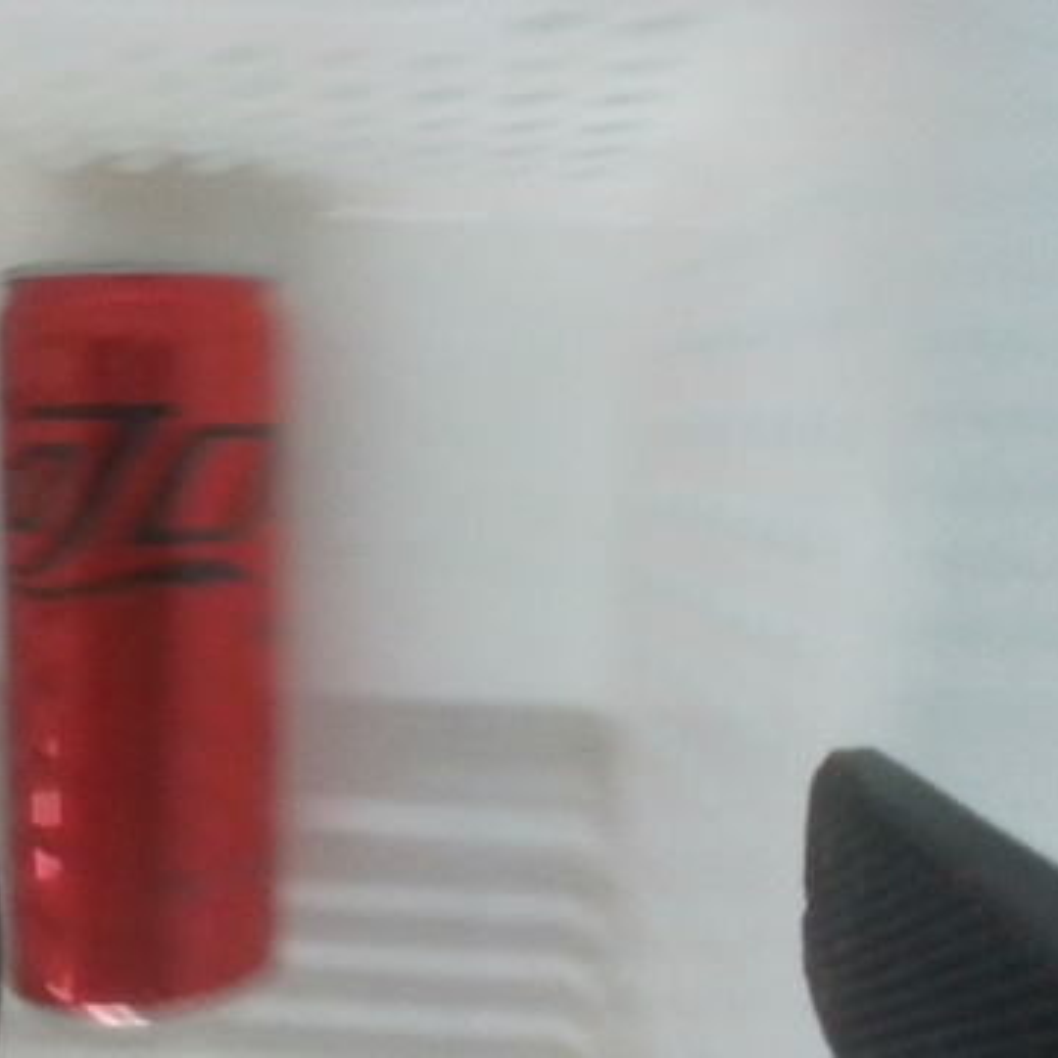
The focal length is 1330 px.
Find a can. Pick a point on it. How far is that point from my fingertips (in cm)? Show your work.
Where the fingertips would meet: at (414, 875), depth ≈ 11.9 cm
Can: at (136, 615), depth ≈ 23.4 cm
Ahead = object depth - fingertip depth = 23.4 - 11.9 = 11.5 cm
Right of the fingertips ≈ -4.5 cm
Down from the fingertips ≈ -1.6 cm
Distance = √(ahead² + right² + down²) = √(11.5² + (-4.5)² + (-1.6)²) = 12.5 cm
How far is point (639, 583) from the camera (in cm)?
29.8
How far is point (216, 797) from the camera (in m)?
0.242
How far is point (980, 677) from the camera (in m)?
0.302
